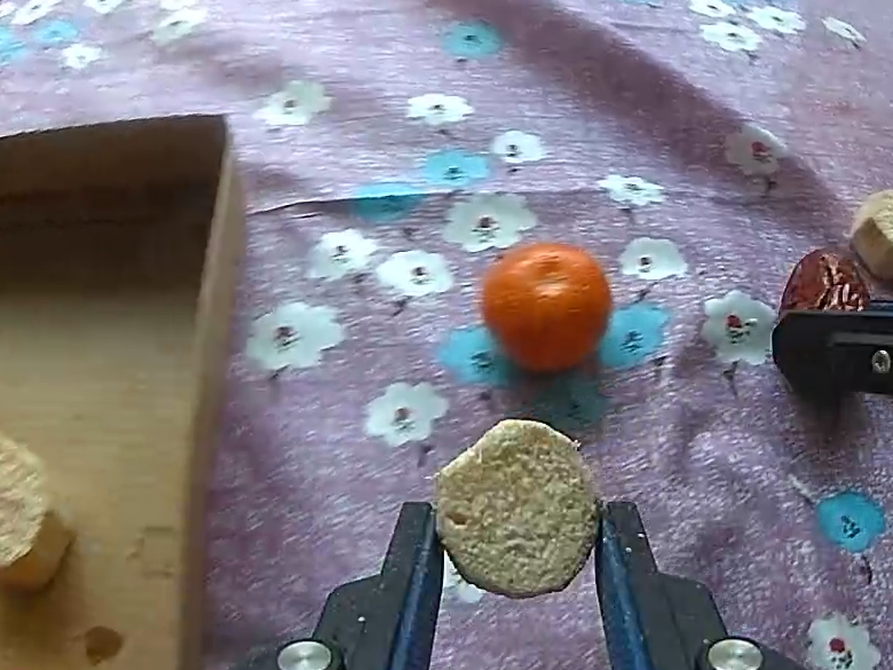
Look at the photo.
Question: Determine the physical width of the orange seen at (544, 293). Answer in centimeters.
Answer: 3.3 centimeters

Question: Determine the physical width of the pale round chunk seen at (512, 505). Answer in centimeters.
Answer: 2.7 centimeters

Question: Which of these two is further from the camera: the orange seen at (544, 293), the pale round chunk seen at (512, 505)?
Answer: the orange

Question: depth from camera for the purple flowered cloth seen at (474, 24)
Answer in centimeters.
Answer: 26.8 centimeters

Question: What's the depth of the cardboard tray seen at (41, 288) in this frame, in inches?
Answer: 7.4 inches

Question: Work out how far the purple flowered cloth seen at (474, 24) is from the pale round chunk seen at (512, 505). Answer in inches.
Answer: 8.7 inches

